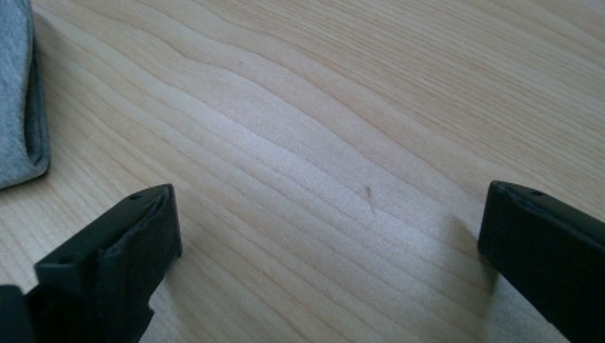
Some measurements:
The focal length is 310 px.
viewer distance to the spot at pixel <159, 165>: 4 in
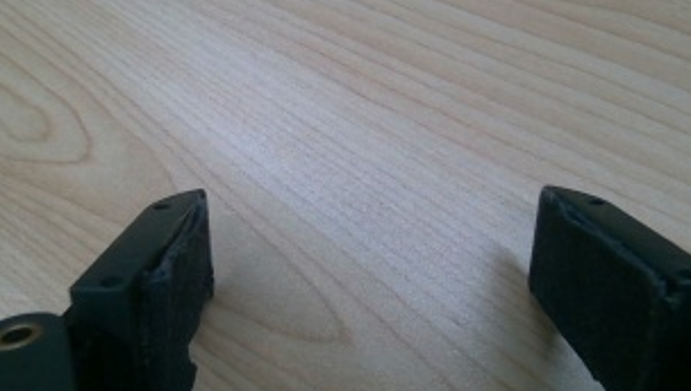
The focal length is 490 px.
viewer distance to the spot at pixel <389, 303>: 4 in
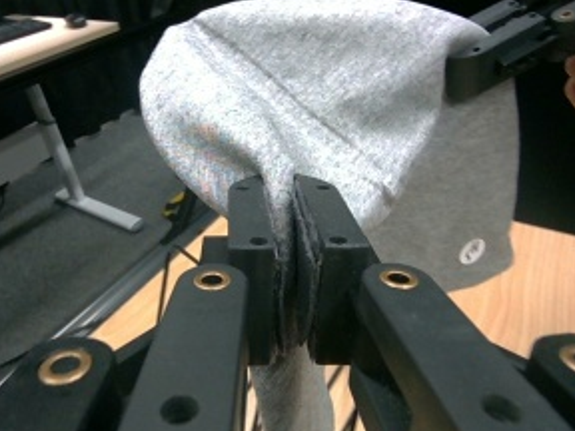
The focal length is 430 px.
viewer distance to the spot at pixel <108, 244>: 62 in
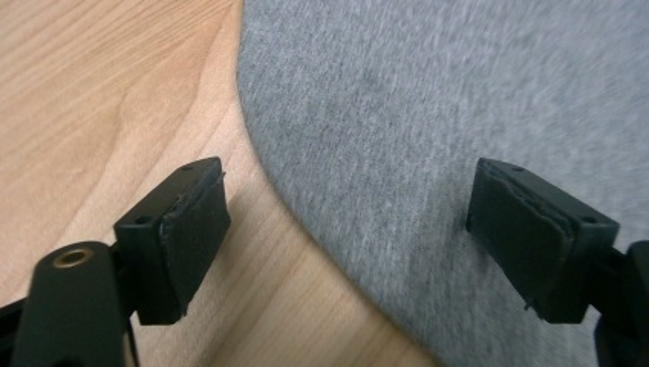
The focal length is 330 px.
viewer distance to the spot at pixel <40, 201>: 4 in
